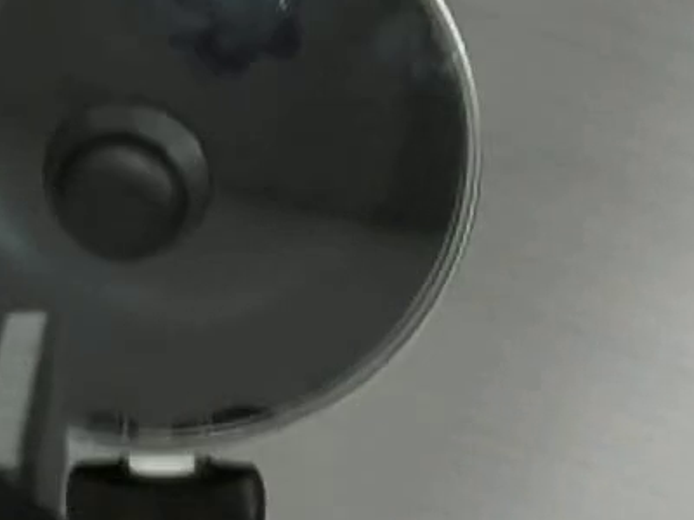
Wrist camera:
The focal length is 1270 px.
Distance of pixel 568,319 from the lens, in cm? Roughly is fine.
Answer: 61cm from the camera.
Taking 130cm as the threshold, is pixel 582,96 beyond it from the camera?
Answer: No
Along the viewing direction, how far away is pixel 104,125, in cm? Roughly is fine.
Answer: Somewhere near 42cm.
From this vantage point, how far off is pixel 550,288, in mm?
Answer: Close to 603mm.
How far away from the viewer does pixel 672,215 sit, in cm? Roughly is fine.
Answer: The depth is 59cm.
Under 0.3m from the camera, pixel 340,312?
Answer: No
